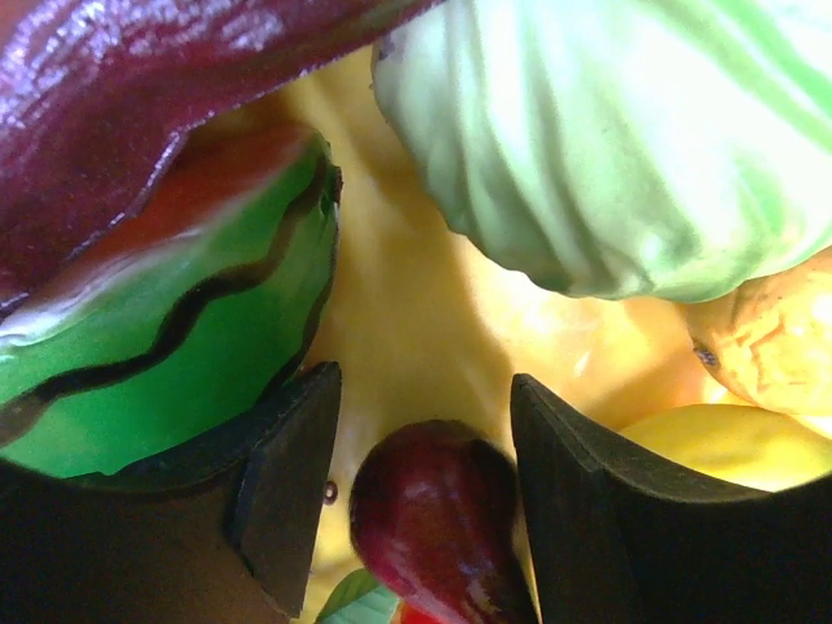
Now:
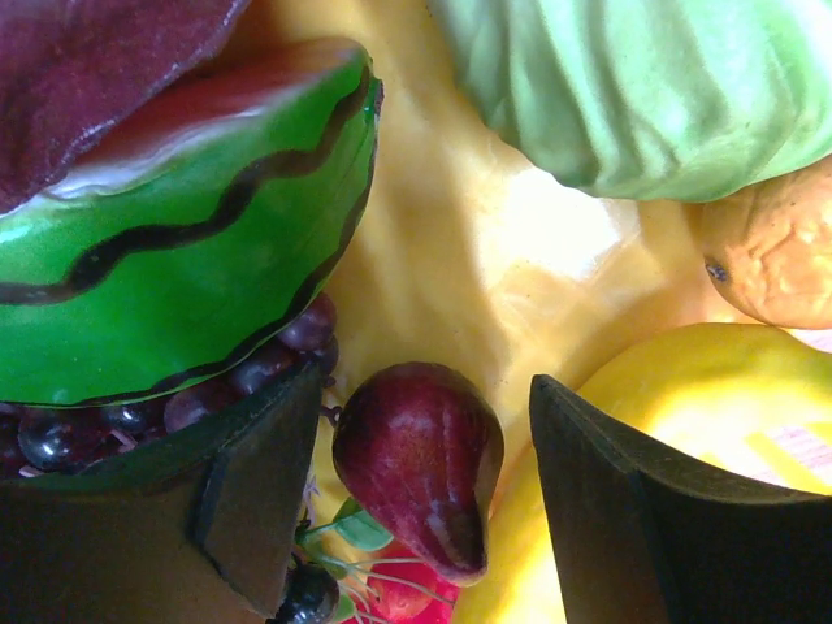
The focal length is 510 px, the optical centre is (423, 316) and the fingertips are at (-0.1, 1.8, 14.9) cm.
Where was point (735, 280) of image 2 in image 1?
[725, 366]
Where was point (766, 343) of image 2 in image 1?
[770, 428]
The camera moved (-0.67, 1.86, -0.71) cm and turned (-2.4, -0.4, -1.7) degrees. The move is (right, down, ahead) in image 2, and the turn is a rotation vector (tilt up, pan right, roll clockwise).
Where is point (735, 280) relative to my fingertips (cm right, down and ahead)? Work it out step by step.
In image 1: (725, 366)
Lens distortion: small
Without the rotation = (725, 366) rotated by (2.4, 0.4, 1.7) degrees = (727, 354)
Shift in y = 354 - 280 = 74 px
Pixels from centre = 354 - 316 = 38 px
Depth = (focal length * move down - pixels from centre * move ahead) / shift = (510 * 1.86 - 38 * (-0.71)) / 74 = (948.6 - (-26.98)) / 74 = 975.58 / 74 = 13.2 cm
Right of the camera = (x - centre x) * depth / focal length = (735 - 423) * 13.2 / 510 = 8.1 cm
Down from the camera = (y - centre y) * depth / focal length = (280 - 316) * 13.2 / 510 = -0.9 cm
From the fingertips = (right, down, depth) - fingertips = (8.1, -0.9, 13.2) - (-0.1, 1.8, 14.9) = (8.2, -2.7, -1.7) cm
Between the fingers? no
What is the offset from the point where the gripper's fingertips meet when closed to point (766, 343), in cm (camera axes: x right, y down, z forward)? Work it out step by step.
In image 1: (770, 428)
Lens distortion: small
Without the rotation = (770, 428) rotated by (2.4, 0.4, 1.7) degrees = (769, 416)
Shift in y = 416 - 343 = 73 px
Pixels from centre = 416 - 316 = 100 px
Depth = (focal length * move down - pixels from centre * move ahead) / shift = (510 * 1.86 - 100 * (-0.71)) / 73 = (948.6 - (-71)) / 73 = 1019.6 / 73 = 14.0 cm
Right of the camera = (x - centre x) * depth / focal length = (766 - 423) * 14.0 / 510 = 9.4 cm
Down from the camera = (y - centre y) * depth / focal length = (343 - 316) * 14.0 / 510 = 0.7 cm
From the fingertips = (right, down, depth) - fingertips = (9.4, 0.7, 14.0) - (-0.1, 1.8, 14.9) = (9.5, -1.1, -0.9) cm
Between the fingers? no
